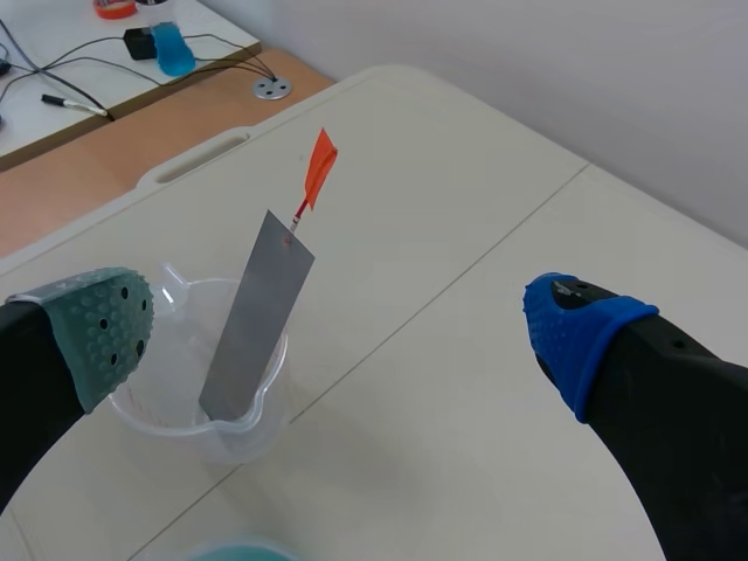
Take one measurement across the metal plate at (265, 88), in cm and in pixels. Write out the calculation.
Physical size ~ 7.4 cm
Edge pixels: (252, 90), (291, 87)
Size in pixels = sqrt((291 - 252)**2 + (90 - 87)**2) = 39 px
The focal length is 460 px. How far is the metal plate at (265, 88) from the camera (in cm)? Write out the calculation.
Distance from the camera = focal length * physical size / size in pixels = 460 * 7.4 / 39 = 87.3 cm
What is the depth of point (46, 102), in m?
0.828
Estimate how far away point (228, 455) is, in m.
0.283
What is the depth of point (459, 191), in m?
0.420
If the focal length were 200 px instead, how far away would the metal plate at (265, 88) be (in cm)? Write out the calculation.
Distance from the camera = focal length * physical size / size in pixels = 200 * 7.4 / 39 = 37.9 cm
